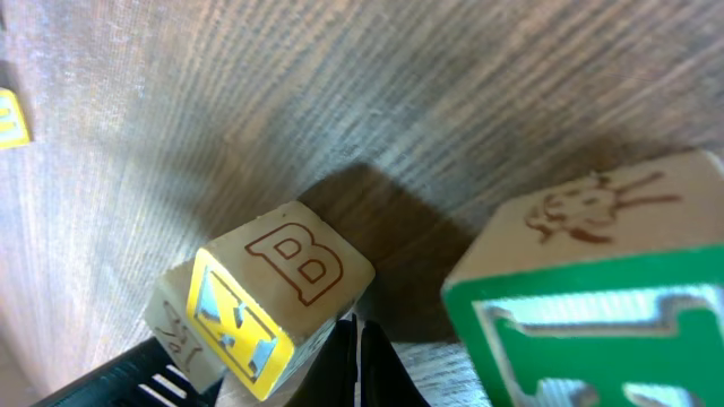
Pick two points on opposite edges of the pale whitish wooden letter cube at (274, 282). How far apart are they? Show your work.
Physical size ~ 3.9 cm
Edges: (211, 346), (330, 227)
Size in pixels = sqrt((330 - 211)**2 + (346 - 227)**2) = 168 px
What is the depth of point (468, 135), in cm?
6.7
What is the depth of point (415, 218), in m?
0.079
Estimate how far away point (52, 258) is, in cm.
27.3
